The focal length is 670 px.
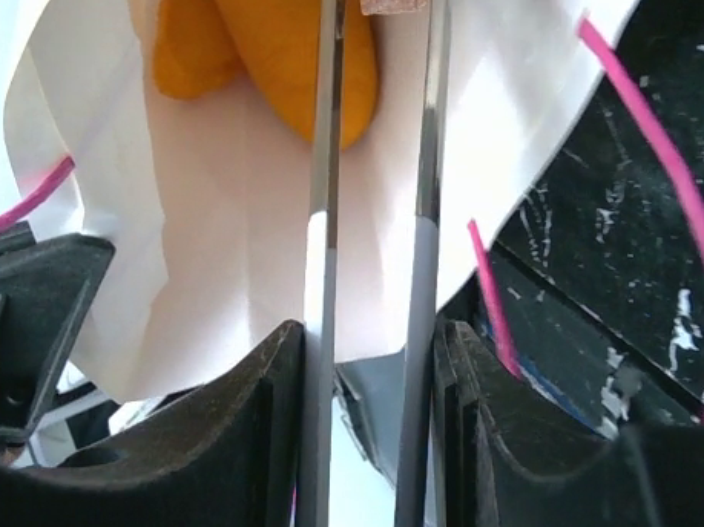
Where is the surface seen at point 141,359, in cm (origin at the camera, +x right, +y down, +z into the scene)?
(-7.5, 3.4, 24.6)

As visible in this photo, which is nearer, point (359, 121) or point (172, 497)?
point (172, 497)

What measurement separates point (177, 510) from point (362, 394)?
2.537 feet

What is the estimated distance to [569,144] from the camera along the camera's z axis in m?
0.256

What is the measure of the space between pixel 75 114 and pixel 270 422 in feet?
0.320

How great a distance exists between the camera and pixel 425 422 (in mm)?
133

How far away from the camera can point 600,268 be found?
268 mm

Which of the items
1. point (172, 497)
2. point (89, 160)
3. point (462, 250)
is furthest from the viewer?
point (462, 250)

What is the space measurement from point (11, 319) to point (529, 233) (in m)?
0.215

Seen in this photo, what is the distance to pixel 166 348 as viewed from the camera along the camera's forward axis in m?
0.254

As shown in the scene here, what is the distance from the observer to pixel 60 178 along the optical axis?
0.558ft

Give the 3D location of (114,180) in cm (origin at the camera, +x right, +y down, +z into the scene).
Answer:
(-6.7, -2.4, 19.3)

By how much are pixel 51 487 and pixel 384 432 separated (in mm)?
776

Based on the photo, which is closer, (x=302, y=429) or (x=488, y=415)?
(x=488, y=415)

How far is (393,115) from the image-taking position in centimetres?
28.0

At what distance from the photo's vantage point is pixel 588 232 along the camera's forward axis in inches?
10.47

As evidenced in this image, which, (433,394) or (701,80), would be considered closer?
(433,394)

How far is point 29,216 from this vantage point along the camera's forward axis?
195 millimetres

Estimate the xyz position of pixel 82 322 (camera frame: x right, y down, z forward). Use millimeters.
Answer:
(-85, 19, 219)

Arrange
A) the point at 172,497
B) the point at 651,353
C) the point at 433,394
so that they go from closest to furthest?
the point at 172,497 < the point at 433,394 < the point at 651,353

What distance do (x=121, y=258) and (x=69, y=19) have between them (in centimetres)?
8.9

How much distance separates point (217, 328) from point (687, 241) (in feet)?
0.578

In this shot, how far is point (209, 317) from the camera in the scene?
26.5 cm
